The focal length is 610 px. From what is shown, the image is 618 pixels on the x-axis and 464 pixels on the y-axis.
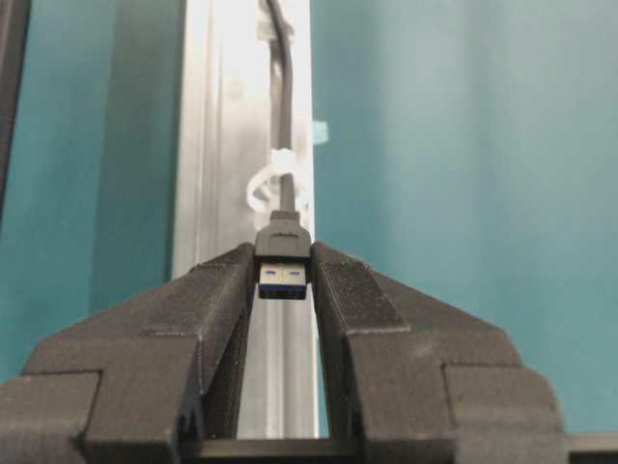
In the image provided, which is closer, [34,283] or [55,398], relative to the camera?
[55,398]

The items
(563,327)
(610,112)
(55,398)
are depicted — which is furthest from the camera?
(610,112)

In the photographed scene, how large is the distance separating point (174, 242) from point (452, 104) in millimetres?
155

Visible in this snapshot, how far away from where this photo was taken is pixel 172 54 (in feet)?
1.061

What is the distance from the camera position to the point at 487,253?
0.937 feet

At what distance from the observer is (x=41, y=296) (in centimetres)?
28.1

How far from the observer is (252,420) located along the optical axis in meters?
0.245

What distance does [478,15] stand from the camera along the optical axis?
0.330m

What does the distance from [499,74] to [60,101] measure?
0.744 ft

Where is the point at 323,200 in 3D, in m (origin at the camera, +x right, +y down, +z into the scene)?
(0.012, -0.013, 0.295)

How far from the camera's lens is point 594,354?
27.0 cm

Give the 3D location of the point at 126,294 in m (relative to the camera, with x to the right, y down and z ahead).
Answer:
(-0.078, 0.030, 0.281)

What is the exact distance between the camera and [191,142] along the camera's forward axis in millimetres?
284

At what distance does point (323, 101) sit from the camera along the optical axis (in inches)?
12.34

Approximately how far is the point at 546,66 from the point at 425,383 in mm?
288

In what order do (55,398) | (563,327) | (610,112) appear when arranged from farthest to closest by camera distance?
(610,112) → (563,327) → (55,398)

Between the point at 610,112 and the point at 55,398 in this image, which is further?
the point at 610,112

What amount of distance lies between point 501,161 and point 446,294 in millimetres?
74

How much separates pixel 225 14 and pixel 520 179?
16.6cm

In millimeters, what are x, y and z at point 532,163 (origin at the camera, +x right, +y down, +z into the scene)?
(115, -32, 301)

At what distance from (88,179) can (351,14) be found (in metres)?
0.163

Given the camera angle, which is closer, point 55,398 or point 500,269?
point 55,398

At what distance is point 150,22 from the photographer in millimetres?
330
